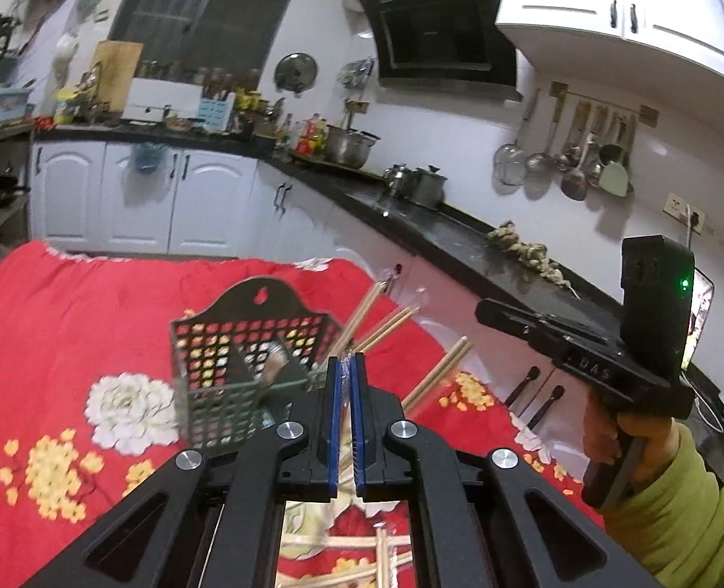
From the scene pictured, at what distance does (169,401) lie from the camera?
11.47 inches

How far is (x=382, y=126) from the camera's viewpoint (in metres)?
1.622

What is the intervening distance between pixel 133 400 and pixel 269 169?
4.524ft

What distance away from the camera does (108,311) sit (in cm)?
35.7

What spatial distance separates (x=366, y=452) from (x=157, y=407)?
310 mm

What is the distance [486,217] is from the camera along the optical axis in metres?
1.165

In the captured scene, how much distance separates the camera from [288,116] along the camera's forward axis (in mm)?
1923

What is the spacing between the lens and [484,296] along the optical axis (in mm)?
554

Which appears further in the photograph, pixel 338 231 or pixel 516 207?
pixel 516 207

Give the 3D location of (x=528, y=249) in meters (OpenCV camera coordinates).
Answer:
(0.486, -0.129, 0.844)

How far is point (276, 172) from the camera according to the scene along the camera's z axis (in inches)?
53.42

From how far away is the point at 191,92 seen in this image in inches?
60.30

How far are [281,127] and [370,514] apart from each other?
215.6 cm

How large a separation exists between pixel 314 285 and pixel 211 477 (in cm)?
59.0

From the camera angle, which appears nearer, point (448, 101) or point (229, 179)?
point (448, 101)

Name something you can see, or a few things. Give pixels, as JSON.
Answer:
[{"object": "black perforated holder", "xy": [247, 355]}, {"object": "red floral cloth", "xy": [53, 325]}]

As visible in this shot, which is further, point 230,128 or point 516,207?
point 230,128

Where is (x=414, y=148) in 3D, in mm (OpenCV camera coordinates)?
(264, -703, 1441)
